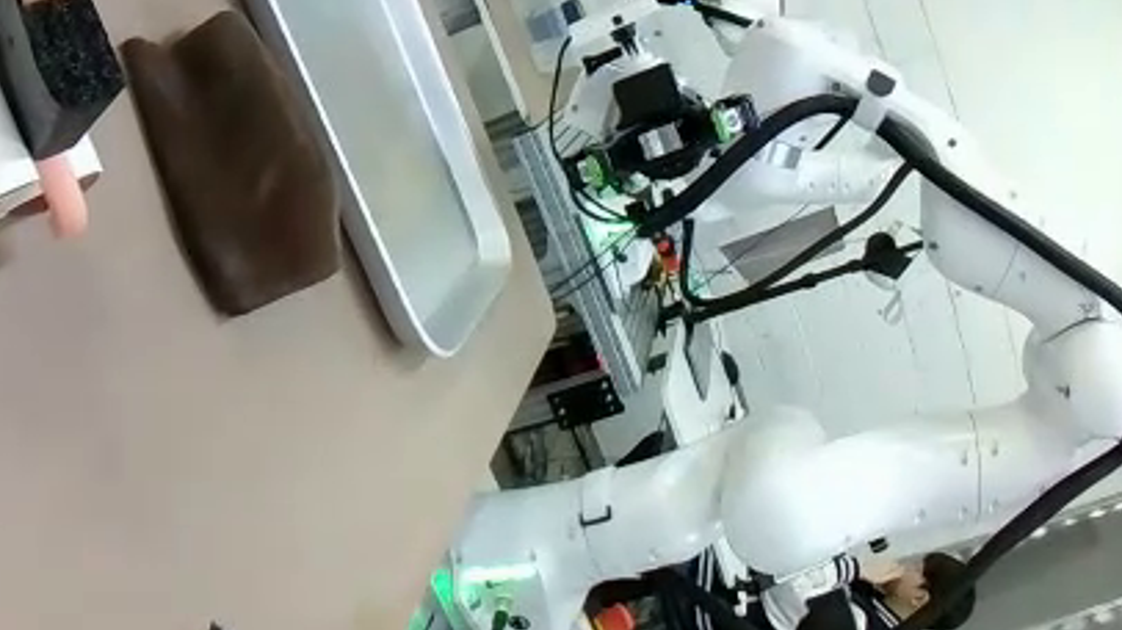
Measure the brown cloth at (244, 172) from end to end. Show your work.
Physical size ≈ 16.0 cm
Edges: (196, 30), (286, 294)
Size in the image = √((286 - 196)² + (294 - 30)²) = 279 px
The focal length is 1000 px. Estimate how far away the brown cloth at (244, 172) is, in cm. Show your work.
Distance = focal length · physical size / size in the image = 1000 · 16.0 / 279 = 57.3 cm
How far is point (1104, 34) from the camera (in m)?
2.870
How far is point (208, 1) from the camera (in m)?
0.614
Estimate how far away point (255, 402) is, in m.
0.547
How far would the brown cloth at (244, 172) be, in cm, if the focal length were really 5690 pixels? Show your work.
Distance = focal length · physical size / size in the image = 5690 · 16.0 / 279 = 326.3 cm
